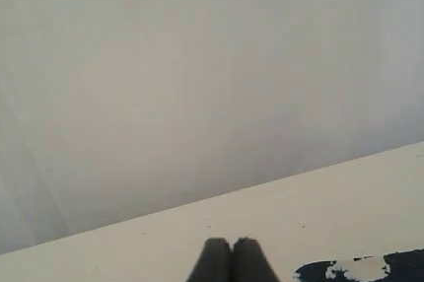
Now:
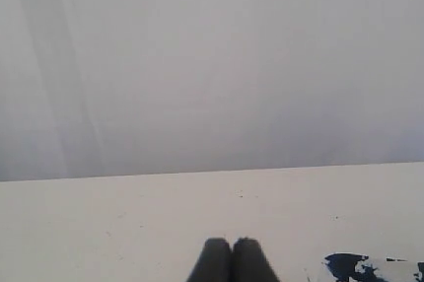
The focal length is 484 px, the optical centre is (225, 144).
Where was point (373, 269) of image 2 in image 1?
[343, 272]
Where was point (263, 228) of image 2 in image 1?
hidden
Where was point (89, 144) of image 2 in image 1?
[49, 207]
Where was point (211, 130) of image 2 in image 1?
[168, 167]
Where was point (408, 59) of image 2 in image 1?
[338, 61]
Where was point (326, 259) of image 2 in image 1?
[297, 273]
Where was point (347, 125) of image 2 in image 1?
[297, 134]
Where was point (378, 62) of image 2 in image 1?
[311, 70]
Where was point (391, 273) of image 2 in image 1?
[361, 272]
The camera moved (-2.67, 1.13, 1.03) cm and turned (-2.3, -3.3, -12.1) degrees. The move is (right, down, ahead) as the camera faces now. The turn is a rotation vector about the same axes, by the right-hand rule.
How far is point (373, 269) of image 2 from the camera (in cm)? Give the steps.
In image 1: (343, 272)
Lens distortion: small
Without the rotation = (343, 272) rotated by (2.3, 3.3, 12.1) degrees = (344, 278)
Parallax in x = 344 − 373 = -29 px
Pixels from centre = 344 − 225 = 119 px
Depth = (focal length × move right − pixels from centre × move ahead) / parallax = (484 × (-2.67) − 119 × 1.03) / (-29) = (-1292.28 − 122.57) / (-29) = -1414.85 / (-29) = 48.8 cm
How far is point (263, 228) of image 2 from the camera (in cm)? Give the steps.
In image 1: hidden, so can't triangulate
Depth by eye ≈ 58.0 cm
